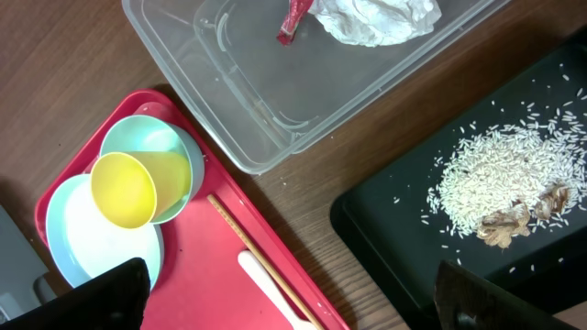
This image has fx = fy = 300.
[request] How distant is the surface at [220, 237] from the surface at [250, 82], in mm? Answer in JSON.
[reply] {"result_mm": 189}
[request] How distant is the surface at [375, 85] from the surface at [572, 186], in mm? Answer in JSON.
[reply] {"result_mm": 216}
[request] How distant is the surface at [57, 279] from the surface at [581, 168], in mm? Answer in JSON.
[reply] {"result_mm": 664}
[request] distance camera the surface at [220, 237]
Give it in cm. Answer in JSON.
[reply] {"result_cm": 36.5}
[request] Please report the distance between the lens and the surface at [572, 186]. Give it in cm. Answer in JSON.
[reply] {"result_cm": 26.4}
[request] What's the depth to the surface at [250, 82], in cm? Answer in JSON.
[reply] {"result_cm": 32.5}
